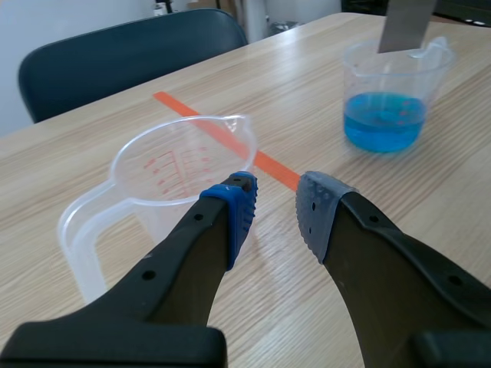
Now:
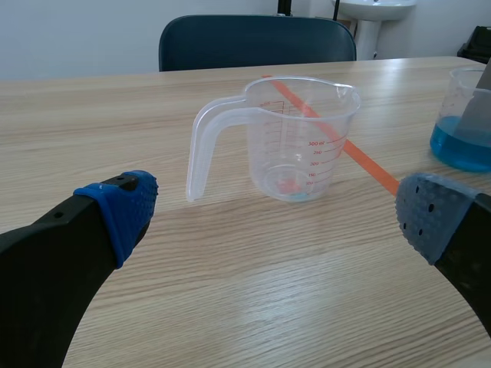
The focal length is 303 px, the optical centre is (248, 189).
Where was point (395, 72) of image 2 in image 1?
[290, 47]
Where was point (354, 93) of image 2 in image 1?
[245, 124]
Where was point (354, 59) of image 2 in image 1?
[245, 42]
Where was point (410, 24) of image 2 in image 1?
out of view
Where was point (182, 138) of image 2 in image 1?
hidden
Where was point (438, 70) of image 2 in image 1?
[329, 32]
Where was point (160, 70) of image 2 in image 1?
[34, 121]
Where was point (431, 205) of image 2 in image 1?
on the gripper
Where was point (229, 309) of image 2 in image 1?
out of view
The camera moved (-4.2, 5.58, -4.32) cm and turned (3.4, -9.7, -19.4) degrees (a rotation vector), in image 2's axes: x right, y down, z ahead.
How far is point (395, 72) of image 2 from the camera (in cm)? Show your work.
Same point in image 1: (290, 47)
Lens distortion: small
Without the rotation = (290, 47) rotated by (-3.4, 9.7, 19.4) degrees = (385, 93)
Parallax in y = 93 - 72 = 21 px
Pixels from centre = 93 - 189 = -96 px
Depth = (focal length × move down - pixels from centre × move ahead) / parallax = (303 × 5.58 - (-96) × (-4.32)) / 21 = (1690.74 - 414.72) / 21 = 1276.02 / 21 = 60.8 cm
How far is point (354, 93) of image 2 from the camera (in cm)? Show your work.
Same point in image 1: (245, 124)
Lens distortion: small
Without the rotation = (245, 124) rotated by (-3.4, 9.7, 19.4) degrees = (315, 153)
Parallax in y = 153 - 93 = 60 px
Pixels from centre = 153 - 189 = -36 px
Depth = (focal length × move down - pixels from centre × move ahead) / parallax = (303 × 5.58 - (-36) × (-4.32)) / 60 = (1690.74 - 155.52) / 60 = 1535.22 / 60 = 25.6 cm
